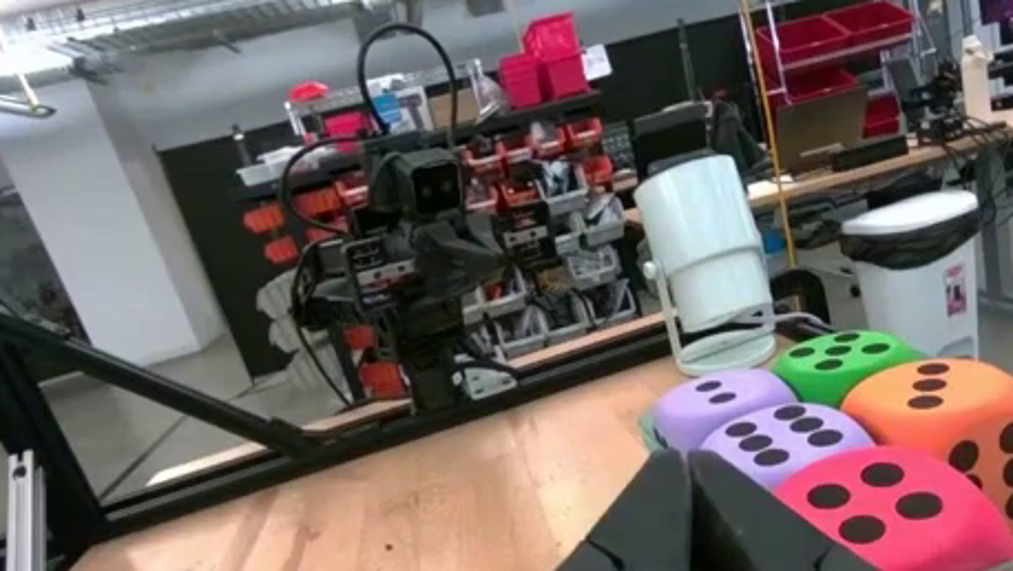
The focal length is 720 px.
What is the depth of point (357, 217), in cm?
64.6
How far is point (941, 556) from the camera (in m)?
0.252
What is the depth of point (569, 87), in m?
2.173
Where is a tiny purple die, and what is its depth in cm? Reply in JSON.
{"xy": [724, 395], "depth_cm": 42.8}
